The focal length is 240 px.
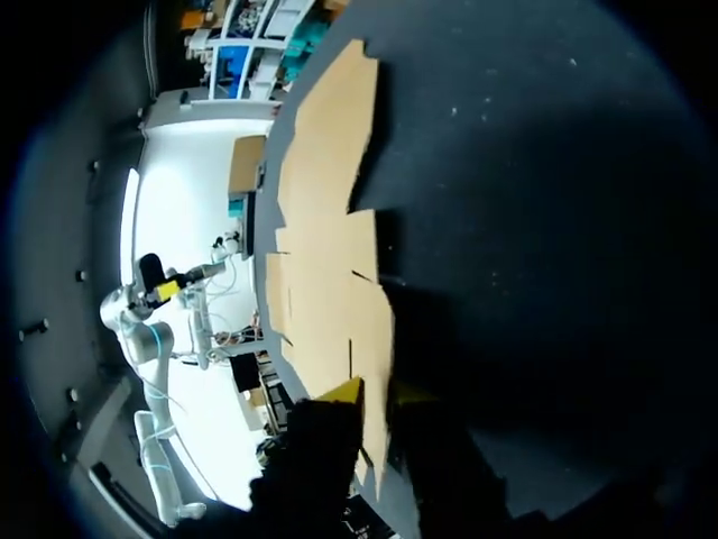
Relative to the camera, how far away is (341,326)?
6.87 inches

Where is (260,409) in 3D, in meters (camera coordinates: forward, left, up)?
(2.893, 1.729, -1.813)

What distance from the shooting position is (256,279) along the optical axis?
28.64 inches

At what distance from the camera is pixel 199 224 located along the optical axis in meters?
2.363

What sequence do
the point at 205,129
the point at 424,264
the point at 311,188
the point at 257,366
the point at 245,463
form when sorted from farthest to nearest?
1. the point at 245,463
2. the point at 205,129
3. the point at 257,366
4. the point at 311,188
5. the point at 424,264

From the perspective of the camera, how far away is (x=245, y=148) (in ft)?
3.380

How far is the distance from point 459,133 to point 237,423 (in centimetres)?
395.8

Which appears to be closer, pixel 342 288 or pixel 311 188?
pixel 342 288

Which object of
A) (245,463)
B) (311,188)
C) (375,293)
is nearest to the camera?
(375,293)

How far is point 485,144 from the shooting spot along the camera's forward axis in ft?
0.226

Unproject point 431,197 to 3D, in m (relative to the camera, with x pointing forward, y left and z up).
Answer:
(0.096, -0.024, 0.040)

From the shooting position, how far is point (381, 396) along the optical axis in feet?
0.410

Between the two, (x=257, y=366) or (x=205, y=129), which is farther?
(x=205, y=129)

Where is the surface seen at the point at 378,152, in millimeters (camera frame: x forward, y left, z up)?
(122, -2, 81)

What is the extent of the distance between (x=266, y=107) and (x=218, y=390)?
410.3 centimetres

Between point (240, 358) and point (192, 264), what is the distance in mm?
1622

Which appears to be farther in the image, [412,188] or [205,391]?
[205,391]

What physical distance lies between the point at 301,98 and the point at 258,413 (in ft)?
12.325

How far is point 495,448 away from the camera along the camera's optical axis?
7.3 cm

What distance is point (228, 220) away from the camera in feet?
8.524

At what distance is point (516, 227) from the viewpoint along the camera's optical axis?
0.066 m

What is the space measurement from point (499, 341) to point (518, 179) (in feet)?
0.187

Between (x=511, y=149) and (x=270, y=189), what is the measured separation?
0.501 m
